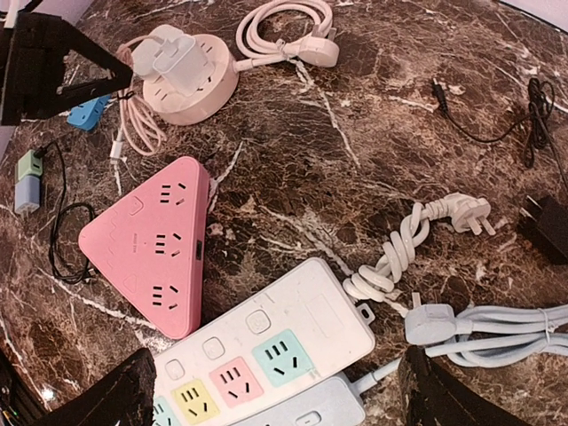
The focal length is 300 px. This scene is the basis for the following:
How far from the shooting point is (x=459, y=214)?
19.2 cm

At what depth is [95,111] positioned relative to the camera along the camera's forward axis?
0.326m

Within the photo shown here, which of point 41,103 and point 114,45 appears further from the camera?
point 114,45

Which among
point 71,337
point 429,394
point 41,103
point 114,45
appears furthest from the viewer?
point 114,45

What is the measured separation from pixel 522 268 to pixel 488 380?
95 millimetres

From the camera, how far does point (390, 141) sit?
0.785 feet

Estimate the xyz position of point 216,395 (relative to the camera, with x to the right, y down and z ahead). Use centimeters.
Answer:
(-4.5, 13.8, 20.0)

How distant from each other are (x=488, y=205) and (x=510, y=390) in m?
0.159

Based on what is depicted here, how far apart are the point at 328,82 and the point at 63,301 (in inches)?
14.96

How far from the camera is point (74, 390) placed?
0.869 ft

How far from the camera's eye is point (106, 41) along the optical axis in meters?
0.377

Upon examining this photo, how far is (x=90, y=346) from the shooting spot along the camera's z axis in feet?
0.885

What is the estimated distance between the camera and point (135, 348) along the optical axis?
0.842 feet

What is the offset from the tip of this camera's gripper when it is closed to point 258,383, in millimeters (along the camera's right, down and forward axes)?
(-13, 70, 101)

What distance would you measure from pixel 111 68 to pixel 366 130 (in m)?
0.212

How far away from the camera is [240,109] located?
0.281 metres

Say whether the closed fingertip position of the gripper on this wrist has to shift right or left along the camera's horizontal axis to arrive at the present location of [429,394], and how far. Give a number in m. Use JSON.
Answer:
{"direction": "right", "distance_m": 0.044}

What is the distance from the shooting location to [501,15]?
0.769 feet

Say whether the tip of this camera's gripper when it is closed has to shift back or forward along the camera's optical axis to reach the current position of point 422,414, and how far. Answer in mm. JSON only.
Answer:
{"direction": "back", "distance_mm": 18}

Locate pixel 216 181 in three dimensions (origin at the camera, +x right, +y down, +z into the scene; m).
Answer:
(-0.053, -0.029, 0.270)

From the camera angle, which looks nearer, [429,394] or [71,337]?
[429,394]

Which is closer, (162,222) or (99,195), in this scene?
(162,222)

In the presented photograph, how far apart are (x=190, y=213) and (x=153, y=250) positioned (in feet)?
0.143

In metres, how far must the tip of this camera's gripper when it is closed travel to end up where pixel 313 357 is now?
0.110

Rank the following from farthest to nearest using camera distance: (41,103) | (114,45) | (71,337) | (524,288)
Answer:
(114,45) → (71,337) → (524,288) → (41,103)

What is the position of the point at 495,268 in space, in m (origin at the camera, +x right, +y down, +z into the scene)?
(0.176, 0.044, 0.197)

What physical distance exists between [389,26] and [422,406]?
0.327 metres
